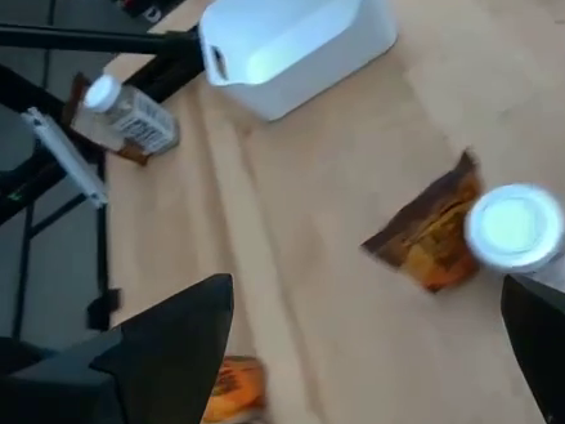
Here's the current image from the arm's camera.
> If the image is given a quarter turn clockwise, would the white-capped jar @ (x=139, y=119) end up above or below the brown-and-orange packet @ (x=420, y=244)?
above
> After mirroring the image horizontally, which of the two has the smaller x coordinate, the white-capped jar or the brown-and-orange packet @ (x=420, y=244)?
the brown-and-orange packet
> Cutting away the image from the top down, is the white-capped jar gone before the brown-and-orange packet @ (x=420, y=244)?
yes
